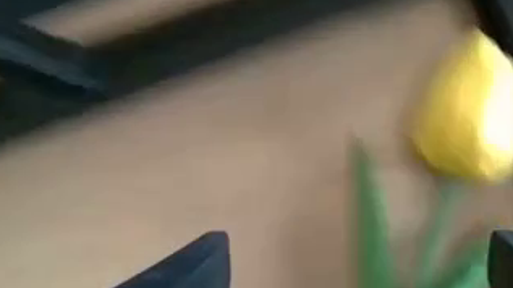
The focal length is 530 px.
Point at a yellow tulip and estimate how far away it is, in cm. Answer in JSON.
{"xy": [468, 131], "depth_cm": 18.7}
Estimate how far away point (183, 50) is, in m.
0.20
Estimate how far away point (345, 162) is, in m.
0.20
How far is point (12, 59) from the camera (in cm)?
17.9
